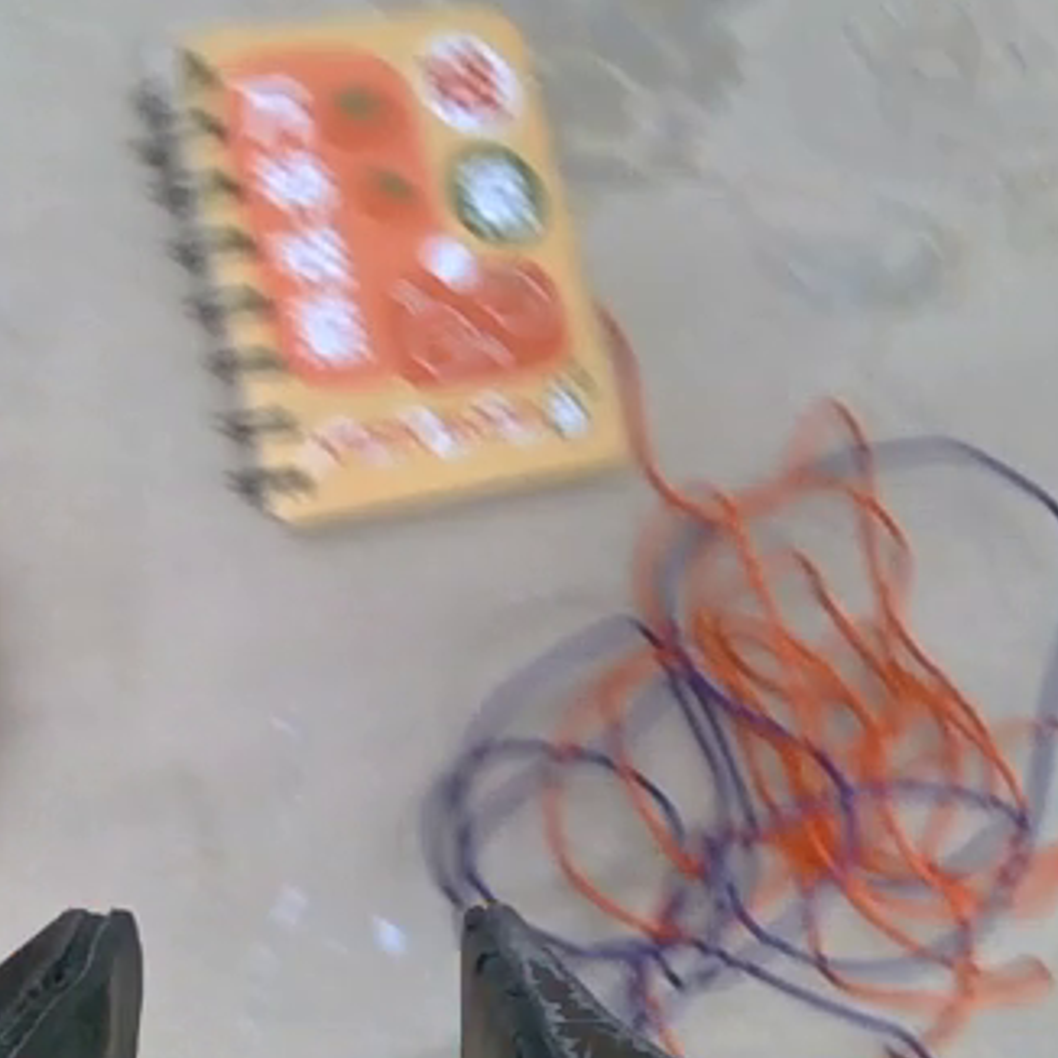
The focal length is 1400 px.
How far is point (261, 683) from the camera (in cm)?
28.9
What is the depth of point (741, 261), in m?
0.322
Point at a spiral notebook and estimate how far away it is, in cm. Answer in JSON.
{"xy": [352, 157], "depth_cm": 29.1}
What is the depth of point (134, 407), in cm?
28.8
